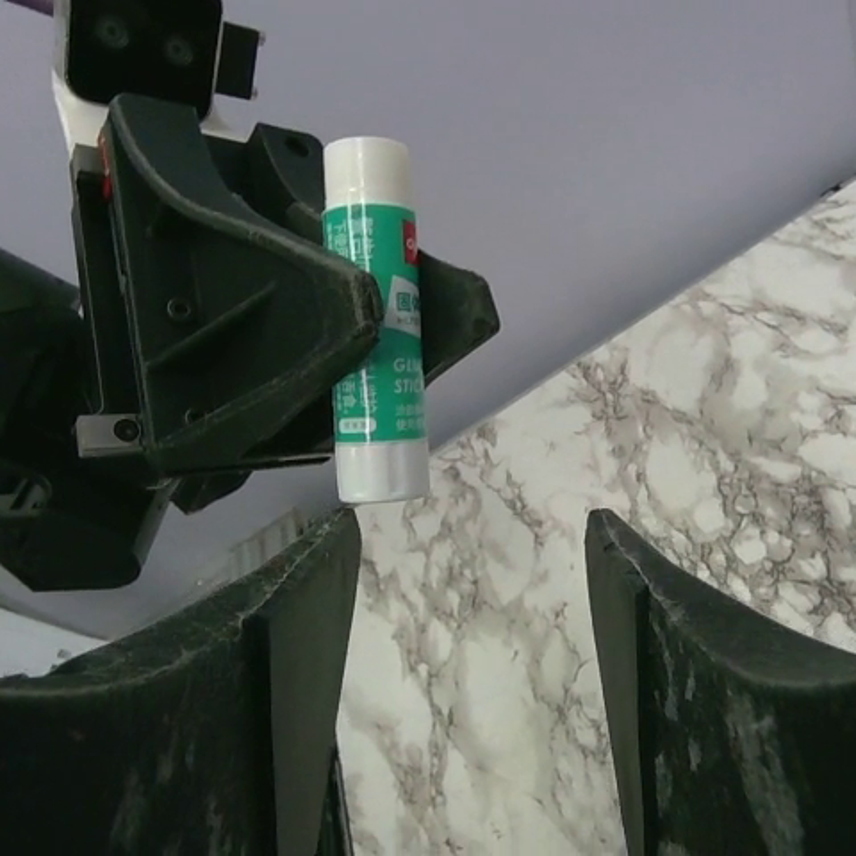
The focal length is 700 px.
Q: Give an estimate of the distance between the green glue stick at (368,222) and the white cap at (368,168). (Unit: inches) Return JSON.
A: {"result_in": 0.4}
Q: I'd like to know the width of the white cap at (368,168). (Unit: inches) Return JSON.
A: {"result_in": 0.7}
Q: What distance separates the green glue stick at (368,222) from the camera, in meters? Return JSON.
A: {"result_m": 0.139}
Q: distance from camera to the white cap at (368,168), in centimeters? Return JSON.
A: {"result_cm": 13.9}
